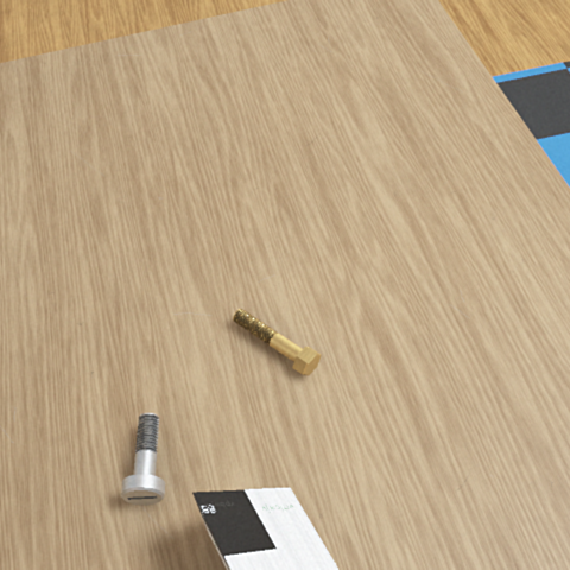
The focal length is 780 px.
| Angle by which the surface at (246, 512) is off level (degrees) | 48 |
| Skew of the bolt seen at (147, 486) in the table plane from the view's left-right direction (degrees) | 88 |
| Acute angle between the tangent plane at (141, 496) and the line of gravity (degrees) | 0 |
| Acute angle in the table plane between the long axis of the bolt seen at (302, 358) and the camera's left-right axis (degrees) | 40 |
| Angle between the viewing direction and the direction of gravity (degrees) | 37 |
